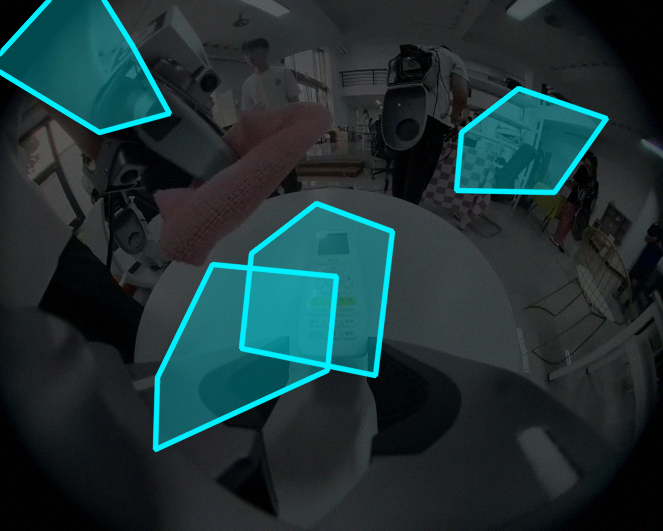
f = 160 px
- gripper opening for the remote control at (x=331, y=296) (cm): 5
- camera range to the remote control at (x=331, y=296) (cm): 13
